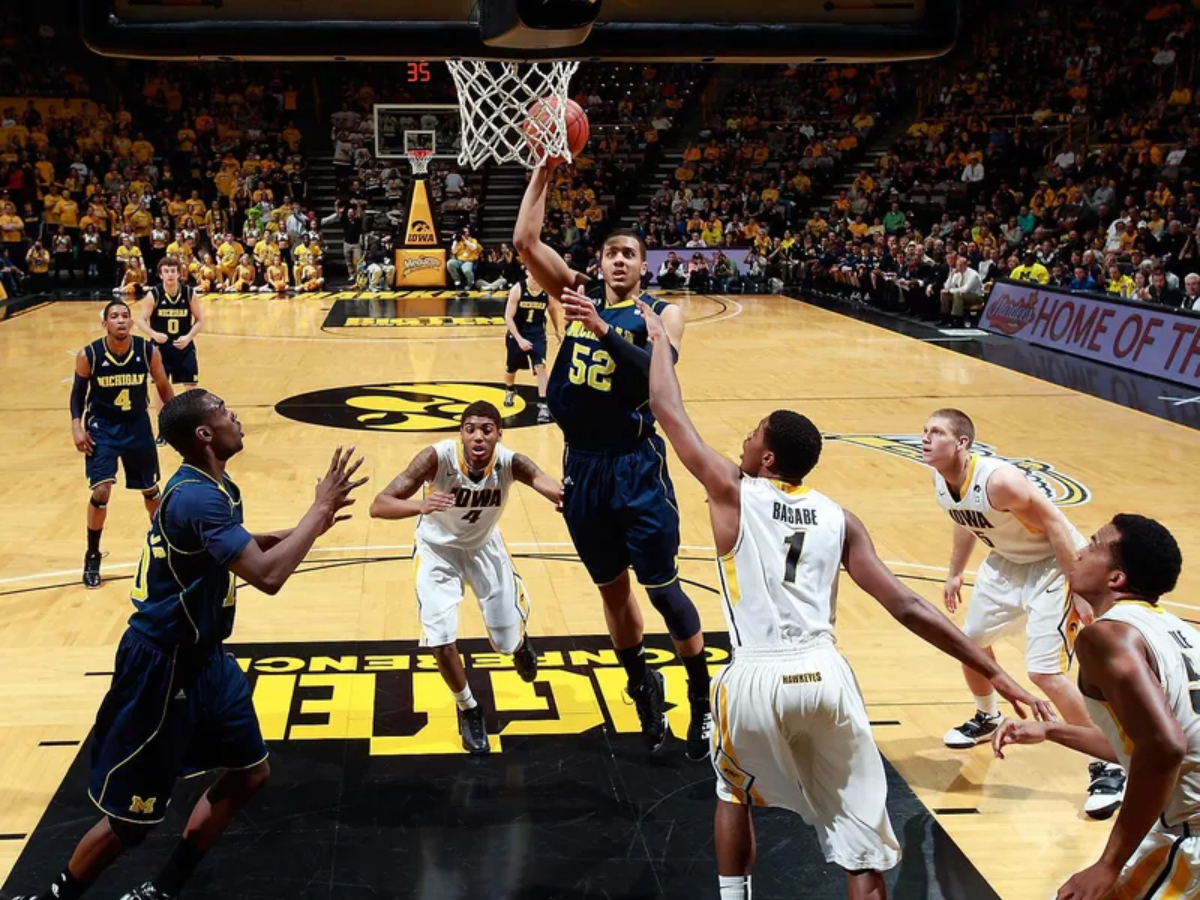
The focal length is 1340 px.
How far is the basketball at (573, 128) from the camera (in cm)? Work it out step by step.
Edge pixels: (524, 128), (590, 128)
Real span ≈ 31.7 cm
Apparent span = 590 − 524 = 66 px
Depth = focal length × real span ÷ apparent span = 1340 × 31.7 ÷ 66 = 643.6 cm
